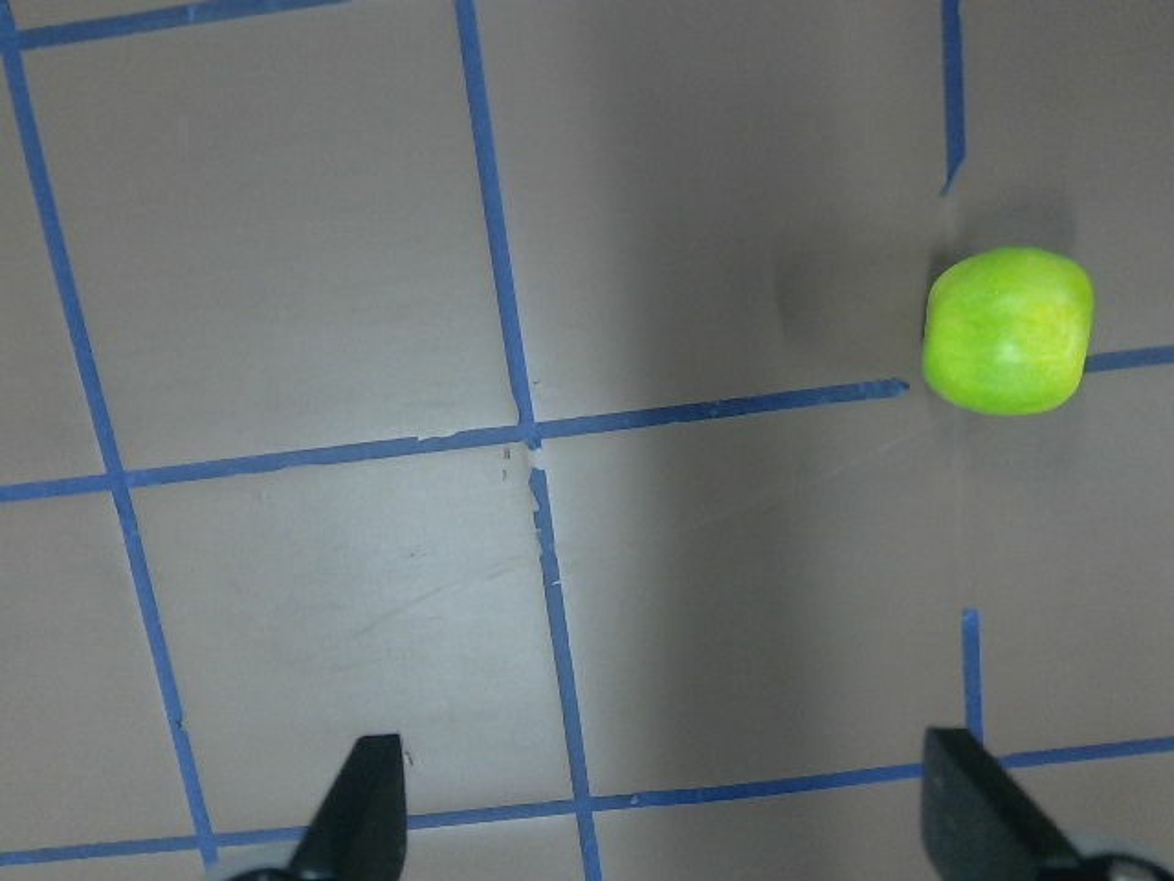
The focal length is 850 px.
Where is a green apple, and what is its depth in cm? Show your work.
Pixel: (1009, 312)
Opposite edges: (1007, 248), (1007, 413)
Size in pixels = 413 - 248 = 165 px
Real size ≈ 7.8 cm
Depth = focal length · real size / size in pixels = 850 · 7.8 / 165 = 40.2 cm
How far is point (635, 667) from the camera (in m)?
0.504
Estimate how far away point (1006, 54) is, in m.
0.429
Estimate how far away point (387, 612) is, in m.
0.499
